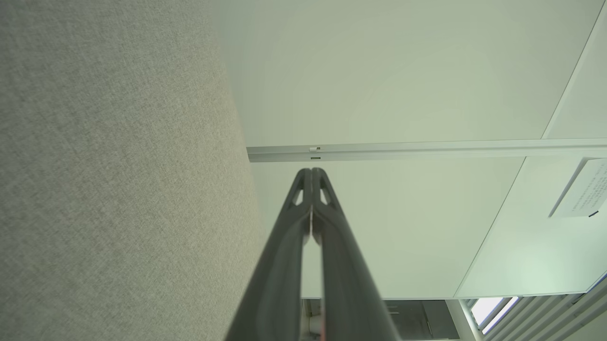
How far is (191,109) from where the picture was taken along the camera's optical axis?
0.819 ft

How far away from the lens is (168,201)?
209 mm

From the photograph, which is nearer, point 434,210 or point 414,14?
point 414,14

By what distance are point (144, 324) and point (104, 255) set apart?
76 millimetres

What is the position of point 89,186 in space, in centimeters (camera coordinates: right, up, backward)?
(-13.6, -1.5, -13.9)

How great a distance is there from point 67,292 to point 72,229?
3.7 cm

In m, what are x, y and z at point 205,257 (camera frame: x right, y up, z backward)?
(-0.117, -0.112, -0.266)

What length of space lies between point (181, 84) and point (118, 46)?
0.07 meters

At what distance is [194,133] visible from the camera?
9.98 inches

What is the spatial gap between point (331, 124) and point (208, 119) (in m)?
0.50

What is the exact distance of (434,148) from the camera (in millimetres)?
735

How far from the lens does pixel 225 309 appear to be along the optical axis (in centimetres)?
31.4

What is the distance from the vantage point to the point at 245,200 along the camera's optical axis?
16.18 inches

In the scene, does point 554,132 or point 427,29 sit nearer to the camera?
point 427,29

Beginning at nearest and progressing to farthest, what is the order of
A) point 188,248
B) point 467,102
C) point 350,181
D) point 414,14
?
point 188,248, point 414,14, point 467,102, point 350,181

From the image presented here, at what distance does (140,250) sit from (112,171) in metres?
0.07

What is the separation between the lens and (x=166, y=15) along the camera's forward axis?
212 mm

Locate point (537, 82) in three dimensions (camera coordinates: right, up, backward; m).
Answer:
(0.628, 0.218, -0.594)

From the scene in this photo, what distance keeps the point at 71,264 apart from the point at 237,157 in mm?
263

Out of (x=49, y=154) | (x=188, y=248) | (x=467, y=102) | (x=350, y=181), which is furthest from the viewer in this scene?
(x=350, y=181)

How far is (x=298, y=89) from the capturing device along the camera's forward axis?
68.6cm

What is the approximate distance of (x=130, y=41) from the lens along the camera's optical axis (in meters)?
0.17

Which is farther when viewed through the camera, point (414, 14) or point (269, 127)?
point (269, 127)
